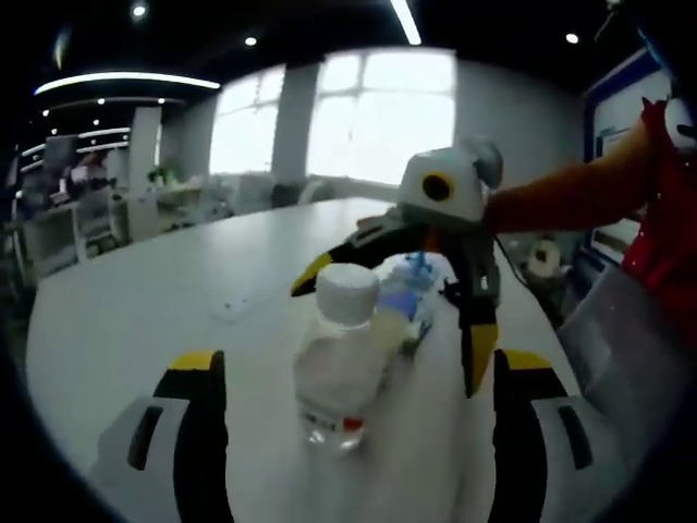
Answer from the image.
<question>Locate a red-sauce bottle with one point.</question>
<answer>I can't tell, because I don't see any red-sauce bottle.</answer>
<question>Is the bottle seen at 335,365 at less than 0.2 m from the camera? Write 1 for yes and 0 for no.</question>
<answer>1</answer>
<question>distance camera pixel 378,118</question>
<answer>2.33 m</answer>
